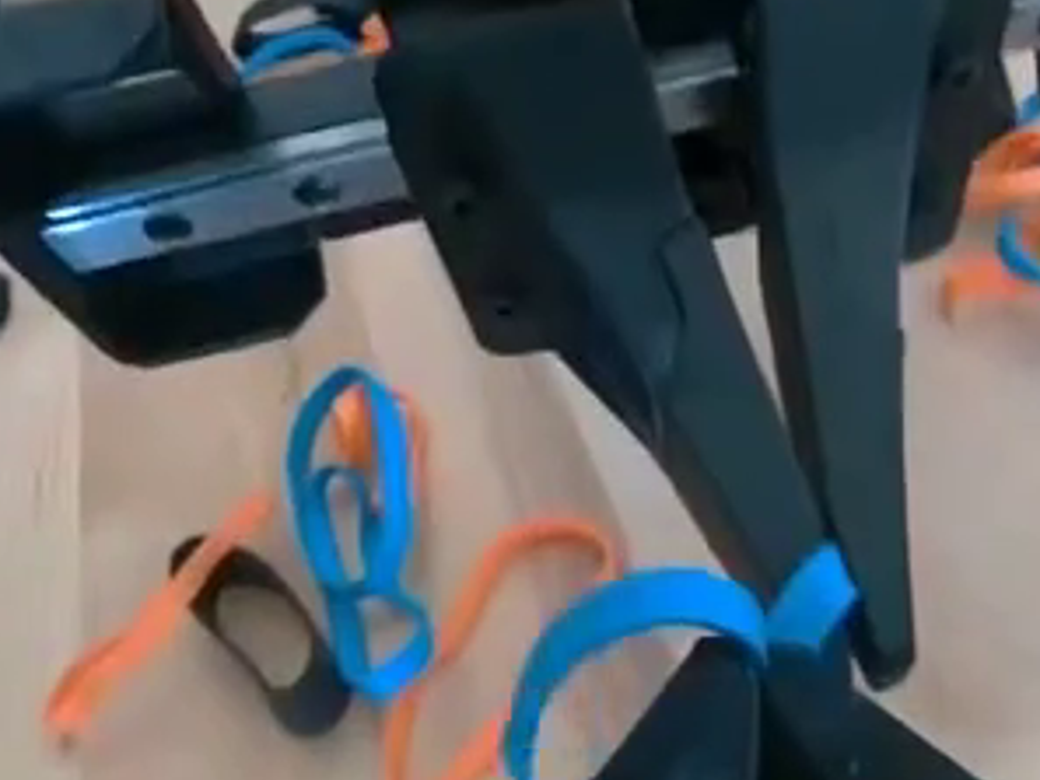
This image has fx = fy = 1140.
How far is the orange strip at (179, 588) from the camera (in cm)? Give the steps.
True size: about 7.5 cm
Edges: (47, 730), (267, 495)
Size in the image = sqrt((267 - 47)^2 + (730 - 495)^2) = 322 px
Distance from the camera = focal length * true size / size in the image = 1140 * 7.5 / 322 = 26.6 cm
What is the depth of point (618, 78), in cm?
12.4
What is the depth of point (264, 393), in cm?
32.8
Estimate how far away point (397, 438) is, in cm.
28.2
